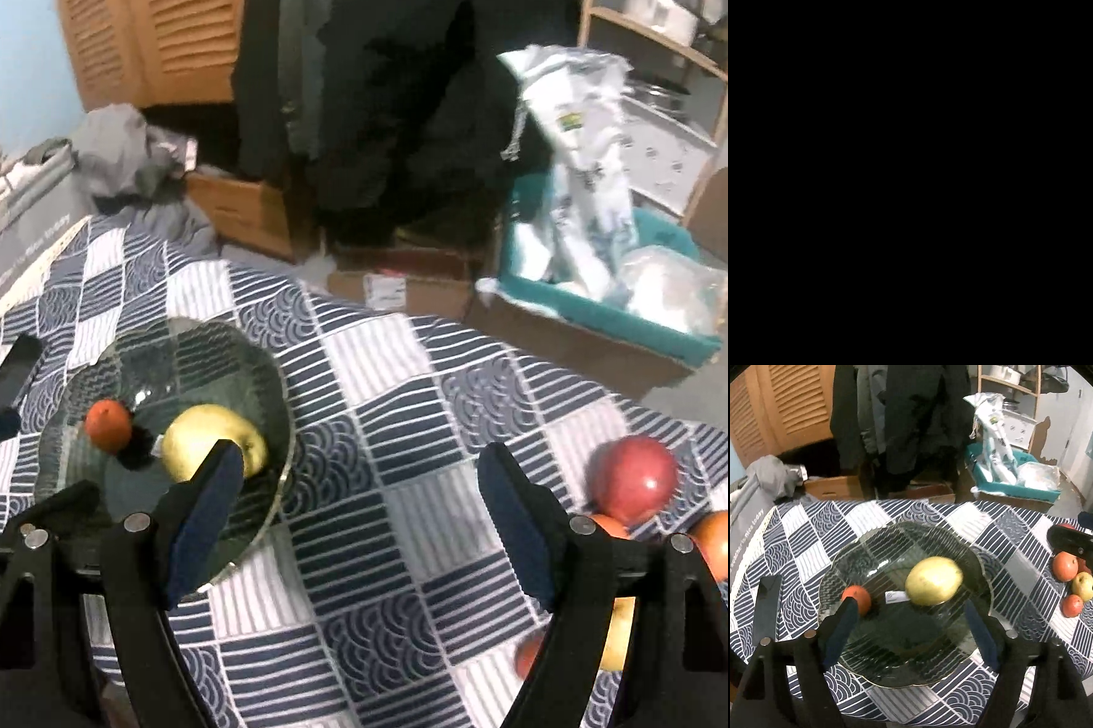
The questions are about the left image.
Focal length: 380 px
<question>Camera-to-plate at column 86, row 370 range? Roughly is fine.</question>
<answer>33 cm</answer>
<question>Camera-to-red apple at column 634, row 471 range? Roughly is fine.</question>
<answer>21 cm</answer>
<question>Camera-to-surface at column 474, row 347 range? Roughly is fine.</question>
<answer>32 cm</answer>
